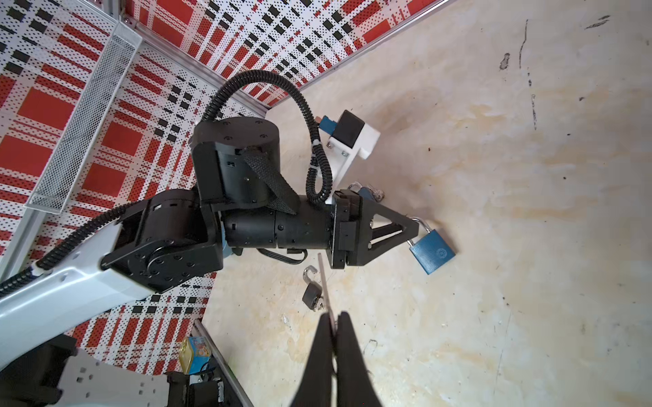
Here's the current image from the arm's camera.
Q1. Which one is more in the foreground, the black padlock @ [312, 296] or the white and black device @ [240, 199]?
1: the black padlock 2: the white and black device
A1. 2

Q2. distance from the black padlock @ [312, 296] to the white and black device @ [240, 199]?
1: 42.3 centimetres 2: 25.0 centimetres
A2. 2

